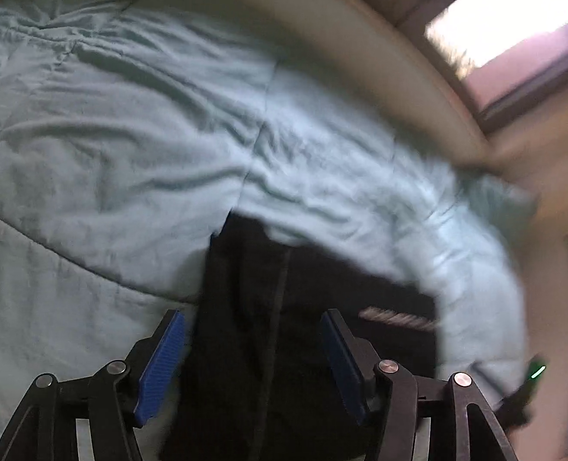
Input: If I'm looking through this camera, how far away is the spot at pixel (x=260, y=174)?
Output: 40.6 cm
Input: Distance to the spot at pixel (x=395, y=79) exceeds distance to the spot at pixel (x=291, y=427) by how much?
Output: 38.2 cm
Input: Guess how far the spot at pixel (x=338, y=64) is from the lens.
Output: 60.9 cm
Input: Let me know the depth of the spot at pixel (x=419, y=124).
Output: 73.4 cm
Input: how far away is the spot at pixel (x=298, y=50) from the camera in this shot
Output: 54.7 cm
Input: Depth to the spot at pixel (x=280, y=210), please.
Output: 40.7 cm
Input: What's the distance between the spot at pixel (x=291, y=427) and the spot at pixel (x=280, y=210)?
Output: 30.2 cm
